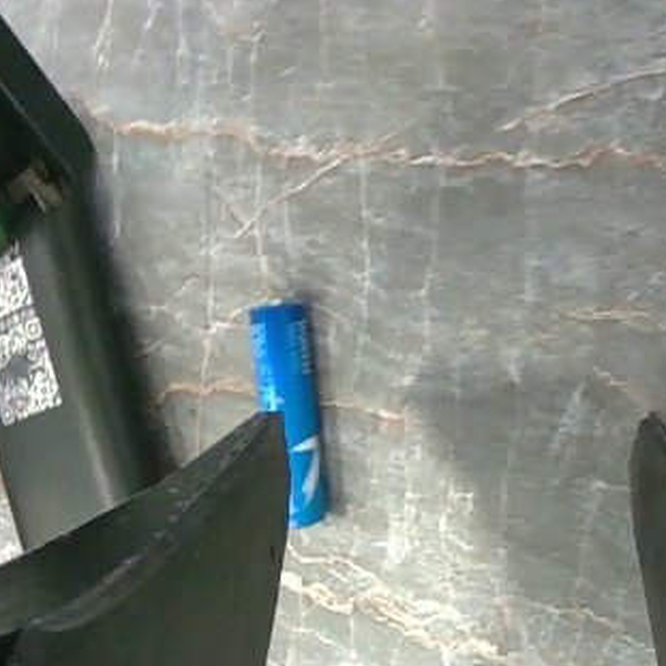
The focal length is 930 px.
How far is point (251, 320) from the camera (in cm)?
18.6
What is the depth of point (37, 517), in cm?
19.7
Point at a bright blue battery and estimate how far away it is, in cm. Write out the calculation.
Location: (281, 322)
Edge pixels: (277, 304), (304, 525)
Size in the image = sqrt((304 - 277)**2 + (525 - 304)**2) = 223 px
Physical size ~ 4.3 cm
Depth = focal length * physical size / size in the image = 930 * 4.3 / 223 = 17.9 cm
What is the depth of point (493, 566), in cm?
16.7
